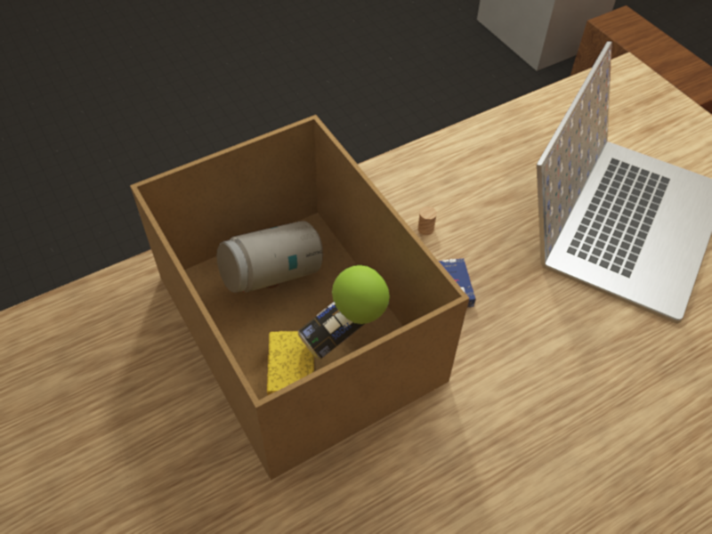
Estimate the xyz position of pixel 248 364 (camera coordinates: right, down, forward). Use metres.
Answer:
(-0.163, 0.148, 1.111)

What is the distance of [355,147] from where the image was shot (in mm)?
2687

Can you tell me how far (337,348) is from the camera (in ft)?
3.711

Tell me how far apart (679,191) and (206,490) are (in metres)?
0.967

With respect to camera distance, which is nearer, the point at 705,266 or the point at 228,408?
the point at 228,408

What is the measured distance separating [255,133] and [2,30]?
1270 millimetres

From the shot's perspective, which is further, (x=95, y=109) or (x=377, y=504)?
(x=95, y=109)

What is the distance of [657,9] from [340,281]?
113.87 inches

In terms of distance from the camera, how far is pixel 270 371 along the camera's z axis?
1059 millimetres

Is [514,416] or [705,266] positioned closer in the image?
[514,416]

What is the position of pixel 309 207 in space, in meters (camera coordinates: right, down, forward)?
(-0.081, -0.103, 1.277)

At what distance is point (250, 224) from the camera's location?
4.020 ft

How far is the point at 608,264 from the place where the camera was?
48.30 inches

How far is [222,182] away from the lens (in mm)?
1121

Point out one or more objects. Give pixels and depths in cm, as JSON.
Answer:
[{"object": "laptop", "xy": [619, 210], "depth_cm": 130.1}]

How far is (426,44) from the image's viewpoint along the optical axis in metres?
3.071

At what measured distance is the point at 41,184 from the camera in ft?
8.357

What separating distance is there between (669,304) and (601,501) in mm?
361
